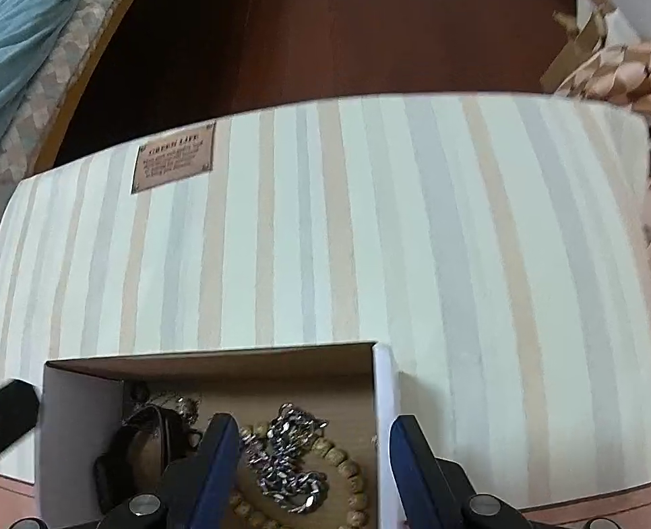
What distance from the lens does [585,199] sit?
212mm

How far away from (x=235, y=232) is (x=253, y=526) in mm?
174

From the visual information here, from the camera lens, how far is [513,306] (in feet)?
0.66

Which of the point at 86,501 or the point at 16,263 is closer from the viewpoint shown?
the point at 86,501

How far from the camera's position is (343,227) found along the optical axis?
24.0 cm

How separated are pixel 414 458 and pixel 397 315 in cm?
13.3

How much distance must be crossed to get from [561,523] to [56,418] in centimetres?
26.6

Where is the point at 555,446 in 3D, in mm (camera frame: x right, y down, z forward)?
(115, 86, 168)

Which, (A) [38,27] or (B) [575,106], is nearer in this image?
(B) [575,106]

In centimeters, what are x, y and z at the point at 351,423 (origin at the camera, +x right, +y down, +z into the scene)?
(1.3, 7.8, 19.5)

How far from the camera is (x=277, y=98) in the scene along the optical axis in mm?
916

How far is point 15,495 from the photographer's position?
0.23m

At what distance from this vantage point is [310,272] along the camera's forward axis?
0.23m

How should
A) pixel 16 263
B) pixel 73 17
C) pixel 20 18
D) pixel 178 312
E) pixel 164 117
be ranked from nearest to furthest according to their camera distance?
pixel 178 312
pixel 16 263
pixel 20 18
pixel 73 17
pixel 164 117

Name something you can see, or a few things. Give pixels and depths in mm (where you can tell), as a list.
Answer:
- black band (141, 440)
- silver chain (288, 460)
- open white box (387, 508): 118 mm
- striped cloth (350, 238): 237 mm

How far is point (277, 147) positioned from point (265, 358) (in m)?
0.16

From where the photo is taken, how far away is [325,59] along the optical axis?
3.069 ft

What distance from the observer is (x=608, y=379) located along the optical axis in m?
0.17
